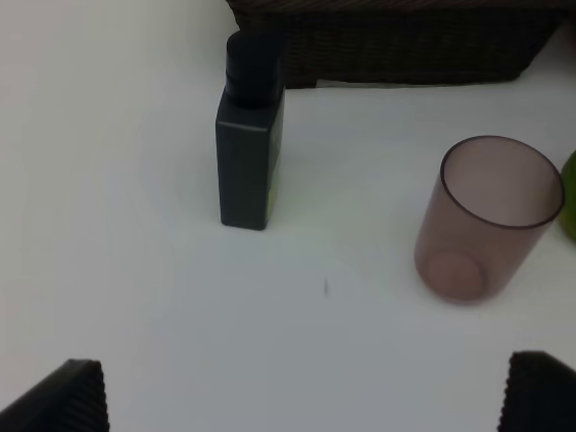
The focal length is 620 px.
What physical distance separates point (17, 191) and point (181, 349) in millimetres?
185

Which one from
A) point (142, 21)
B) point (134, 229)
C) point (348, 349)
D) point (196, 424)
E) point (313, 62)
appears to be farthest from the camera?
point (142, 21)

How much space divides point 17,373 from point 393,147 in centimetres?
31.9

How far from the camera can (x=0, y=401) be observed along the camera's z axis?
1.189ft

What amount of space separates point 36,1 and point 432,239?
0.467 meters

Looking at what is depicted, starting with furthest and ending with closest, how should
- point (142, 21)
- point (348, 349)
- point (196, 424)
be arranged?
1. point (142, 21)
2. point (348, 349)
3. point (196, 424)

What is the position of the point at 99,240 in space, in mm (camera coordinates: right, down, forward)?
(-133, 17, 439)

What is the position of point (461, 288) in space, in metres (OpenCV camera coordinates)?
(0.110, 0.046, 0.400)

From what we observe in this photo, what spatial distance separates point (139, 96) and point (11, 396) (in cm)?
27.2

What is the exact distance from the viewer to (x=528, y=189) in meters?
0.381

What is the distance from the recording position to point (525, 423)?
0.343 feet

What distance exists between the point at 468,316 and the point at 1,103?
408 millimetres

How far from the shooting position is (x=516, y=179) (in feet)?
1.266

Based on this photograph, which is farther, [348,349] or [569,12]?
[569,12]

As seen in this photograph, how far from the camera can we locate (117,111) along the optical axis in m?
0.523

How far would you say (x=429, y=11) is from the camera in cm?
47.5

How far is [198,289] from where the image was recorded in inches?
16.38

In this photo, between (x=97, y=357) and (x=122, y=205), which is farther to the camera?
(x=122, y=205)

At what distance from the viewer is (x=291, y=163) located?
49.3cm

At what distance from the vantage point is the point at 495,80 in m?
0.554

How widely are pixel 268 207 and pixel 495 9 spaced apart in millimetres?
232

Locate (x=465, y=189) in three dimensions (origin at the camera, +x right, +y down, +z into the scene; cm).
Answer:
(11.3, -1.7, 40.1)
